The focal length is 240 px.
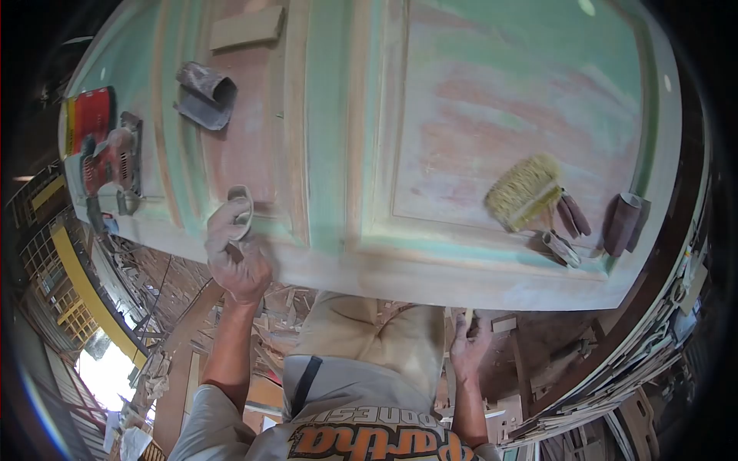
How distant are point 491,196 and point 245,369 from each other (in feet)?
1.498

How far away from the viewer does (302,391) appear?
408mm

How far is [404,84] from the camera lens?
0.216 meters

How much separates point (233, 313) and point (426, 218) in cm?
31.4

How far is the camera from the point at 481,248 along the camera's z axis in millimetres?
305

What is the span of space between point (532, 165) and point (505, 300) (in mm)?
232

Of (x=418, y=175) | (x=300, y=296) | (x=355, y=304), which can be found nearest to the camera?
(x=418, y=175)

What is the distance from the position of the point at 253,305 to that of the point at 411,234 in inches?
9.92

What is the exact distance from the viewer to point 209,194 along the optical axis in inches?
12.59

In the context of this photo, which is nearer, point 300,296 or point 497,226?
point 497,226

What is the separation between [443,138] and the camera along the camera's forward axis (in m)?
0.241

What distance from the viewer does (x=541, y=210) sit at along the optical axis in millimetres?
245

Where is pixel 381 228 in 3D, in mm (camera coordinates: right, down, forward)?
(22, -16, 324)

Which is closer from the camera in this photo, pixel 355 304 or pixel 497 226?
pixel 497 226

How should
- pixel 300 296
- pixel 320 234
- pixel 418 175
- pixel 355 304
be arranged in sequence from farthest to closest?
pixel 300 296 → pixel 355 304 → pixel 320 234 → pixel 418 175

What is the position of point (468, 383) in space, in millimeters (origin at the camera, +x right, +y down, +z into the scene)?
(214, 300, 393)

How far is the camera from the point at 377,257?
12.66 inches

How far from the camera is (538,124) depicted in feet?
0.655

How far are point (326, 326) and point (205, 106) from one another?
50.3 centimetres

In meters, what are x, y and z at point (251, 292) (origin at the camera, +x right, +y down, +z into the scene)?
(-0.153, 0.069, 0.285)

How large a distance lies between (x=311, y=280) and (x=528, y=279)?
1.172ft

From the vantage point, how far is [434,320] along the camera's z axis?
0.649m

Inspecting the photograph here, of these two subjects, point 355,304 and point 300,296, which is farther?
point 300,296
